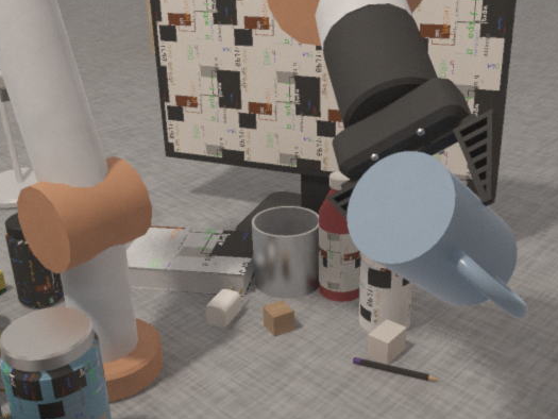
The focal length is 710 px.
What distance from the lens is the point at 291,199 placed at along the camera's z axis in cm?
117.8

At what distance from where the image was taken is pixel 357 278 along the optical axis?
2.962 feet

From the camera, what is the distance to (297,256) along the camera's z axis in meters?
0.896

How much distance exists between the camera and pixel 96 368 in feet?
1.988

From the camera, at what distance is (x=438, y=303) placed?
2.952ft

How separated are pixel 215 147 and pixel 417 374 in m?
0.517

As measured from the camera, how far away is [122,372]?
0.738 meters

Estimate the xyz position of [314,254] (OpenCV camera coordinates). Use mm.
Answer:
(45, 58, 911)

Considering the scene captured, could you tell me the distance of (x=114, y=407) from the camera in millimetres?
739

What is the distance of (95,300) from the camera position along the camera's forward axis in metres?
0.718

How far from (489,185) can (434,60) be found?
1.811 feet

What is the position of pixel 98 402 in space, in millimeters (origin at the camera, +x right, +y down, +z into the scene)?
(-157, 168, 616)
